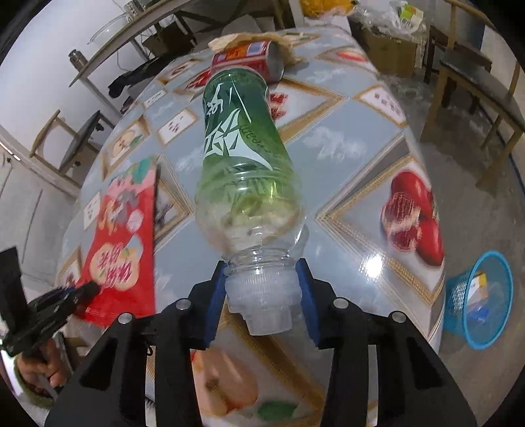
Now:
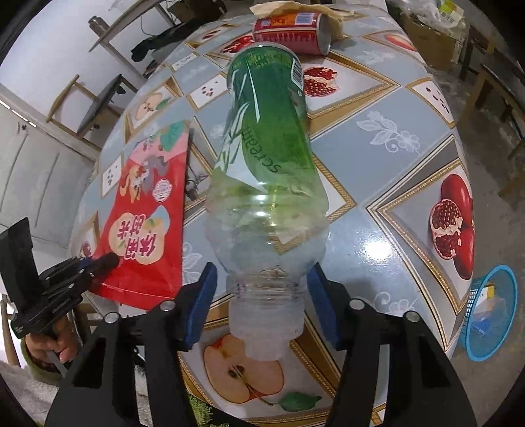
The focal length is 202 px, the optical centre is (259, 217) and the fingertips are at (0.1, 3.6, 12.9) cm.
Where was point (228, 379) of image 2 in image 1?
[204, 392]
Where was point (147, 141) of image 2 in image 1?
[121, 177]
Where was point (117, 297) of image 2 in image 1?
[100, 322]
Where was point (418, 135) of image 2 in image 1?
[365, 140]
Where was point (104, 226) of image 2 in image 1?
[86, 258]
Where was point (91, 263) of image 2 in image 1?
[75, 290]
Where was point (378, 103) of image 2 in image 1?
[325, 119]
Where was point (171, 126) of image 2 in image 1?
[140, 163]
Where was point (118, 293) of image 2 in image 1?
[100, 318]
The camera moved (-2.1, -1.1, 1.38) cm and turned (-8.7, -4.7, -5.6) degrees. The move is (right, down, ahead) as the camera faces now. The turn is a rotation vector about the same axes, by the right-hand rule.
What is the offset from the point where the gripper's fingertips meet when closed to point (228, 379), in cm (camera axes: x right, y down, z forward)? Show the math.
In image 1: (204, 392)
Lens distortion: too large to triangulate
Estimated depth ≈ 12.2 cm
Right of the camera ≈ -2.5 cm
Down from the camera ≈ 13.0 cm
Offset = (right, down, depth) - fingertips = (-2.5, 13.0, 12.2) - (0.1, 3.6, 12.9) = (-2.6, 9.4, -0.7) cm
Between the fingers? no
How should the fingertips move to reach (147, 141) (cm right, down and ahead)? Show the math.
In image 1: (121, 177)
Lens distortion: too large to triangulate
Estimated depth ≈ 22.1 cm
Right of the camera ≈ -14.7 cm
Down from the camera ≈ -9.9 cm
Offset = (right, down, depth) - fingertips = (-14.7, -9.9, 22.1) - (0.1, 3.6, 12.9) = (-14.8, -13.5, 9.2) cm
Between the fingers? no
